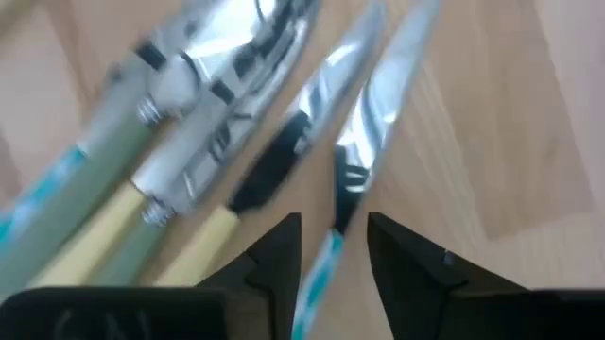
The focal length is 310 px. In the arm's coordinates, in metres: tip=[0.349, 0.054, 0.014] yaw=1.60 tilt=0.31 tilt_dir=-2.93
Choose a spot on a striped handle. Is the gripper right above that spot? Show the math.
Striped handle: at (318, 279)
Going straight down, the gripper lands at: (331, 213)
Error right in the picture ≈ -0.006 m
Error up in the picture ≈ -0.029 m
Picture right, in the arm's axes = (cos(yaw), sin(yaw)) = (cos(1.60), sin(1.60)) = (-0.029, 1.000)
Picture up, in the arm's axes = (-sin(yaw), cos(yaw)) = (-1.000, -0.029)
Move = error right × picture right + error up × picture up = -0.006 × (-0.029, 1.000) + (-0.029) × (-1.000, -0.029) = (0.029, -0.005) m
New position = tip + move = (0.349, 0.054) + (0.029, -0.005) = (0.378, 0.049) m
Distance to move = √(0.029² + (-0.005)²) = 0.029 m
Lined up (within 0.02 m)? 0.029 ≥ 0.02, so no
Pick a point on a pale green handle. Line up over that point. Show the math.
Pale green handle: at (63, 213)
Going straight down, the gripper lands at: (331, 213)
Error right in the picture ≈ -0.110 m
Error up in the picture ≈ 0.000 m
Picture right, in the arm's axes = (cos(yaw), sin(yaw)) = (cos(1.60), sin(1.60)) = (-0.029, 1.000)
Picture up, in the arm's axes = (-sin(yaw), cos(yaw)) = (-1.000, -0.029)
Move = error right × picture right + error up × picture up = -0.110 × (-0.029, 1.000) + 0.000 × (-1.000, -0.029) = (0.003, -0.110) m
New position = tip + move = (0.349, 0.054) + (0.003, -0.110) = (0.352, -0.056) m
Distance to move = √(0.003² + (-0.110)²) = 0.110 m
Lined up before the move (within 0.02 m)? 0.110 ≥ 0.02, so no
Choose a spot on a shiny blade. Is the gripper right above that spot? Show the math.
Shiny blade: at (312, 110)
Going straight down, the gripper lands at: (331, 213)
Error right in the picture ≈ -0.008 m
Error up in the picture ≈ 0.042 m
Picture right, in the arm's axes = (cos(yaw), sin(yaw)) = (cos(1.60), sin(1.60)) = (-0.029, 1.000)
Picture up, in the arm's axes = (-sin(yaw), cos(yaw)) = (-1.000, -0.029)
Move = error right × picture right + error up × picture up = -0.008 × (-0.029, 1.000) + 0.042 × (-1.000, -0.029) = (-0.042, -0.009) m
New position = tip + move = (0.349, 0.054) + (-0.042, -0.009) = (0.307, 0.045) m
Distance to move = √((-0.042)² + (-0.009)²) = 0.043 m
Lined up (within 0.02 m)? 0.043 ≥ 0.02, so no
